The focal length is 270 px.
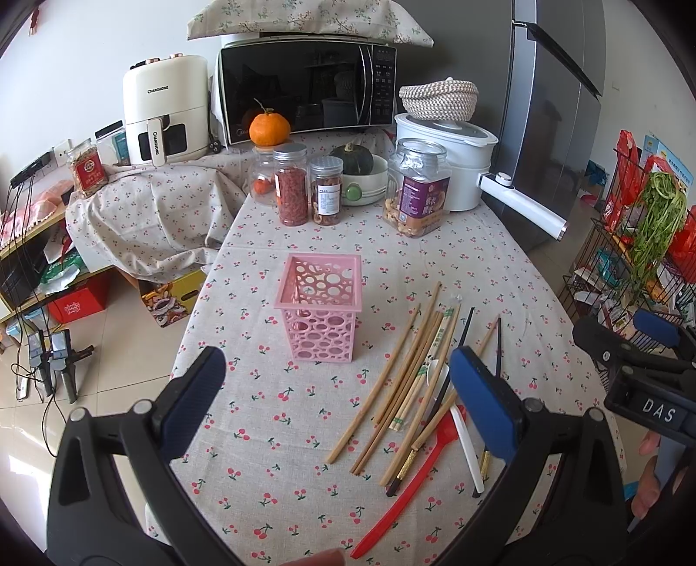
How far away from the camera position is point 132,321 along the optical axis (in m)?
0.685

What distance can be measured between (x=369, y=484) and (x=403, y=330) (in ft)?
0.634

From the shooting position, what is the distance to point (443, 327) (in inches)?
12.69

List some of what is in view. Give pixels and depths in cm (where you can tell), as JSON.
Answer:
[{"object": "squash", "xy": [354, 159], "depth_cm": 50.6}, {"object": "white electric pot", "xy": [452, 157]}, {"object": "red spoon", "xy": [415, 483], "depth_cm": 18.2}, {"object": "microwave", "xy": [304, 87], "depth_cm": 52.0}, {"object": "nut jar", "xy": [417, 192], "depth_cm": 40.9}, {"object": "pink perforated holder", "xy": [319, 305], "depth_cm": 23.0}]

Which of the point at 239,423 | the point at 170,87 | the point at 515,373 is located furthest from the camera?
the point at 170,87

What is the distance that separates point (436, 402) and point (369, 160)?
1.528ft

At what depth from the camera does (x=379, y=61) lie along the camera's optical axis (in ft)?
1.718

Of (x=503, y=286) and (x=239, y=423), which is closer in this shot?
(x=239, y=423)

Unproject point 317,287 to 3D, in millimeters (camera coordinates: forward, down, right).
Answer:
(306, 16, -21)

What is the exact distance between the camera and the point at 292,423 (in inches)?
9.39

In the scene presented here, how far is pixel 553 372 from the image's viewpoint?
25.4 centimetres

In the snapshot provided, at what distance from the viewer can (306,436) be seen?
22.8 centimetres

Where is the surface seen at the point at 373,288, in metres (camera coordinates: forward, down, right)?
(0.383, 0.022, 0.053)

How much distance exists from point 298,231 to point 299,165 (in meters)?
0.121

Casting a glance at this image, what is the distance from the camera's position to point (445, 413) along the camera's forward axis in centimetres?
22.7

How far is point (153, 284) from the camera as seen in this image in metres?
0.638

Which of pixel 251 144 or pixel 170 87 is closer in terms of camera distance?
pixel 170 87

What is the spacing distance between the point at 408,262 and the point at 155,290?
0.637 meters
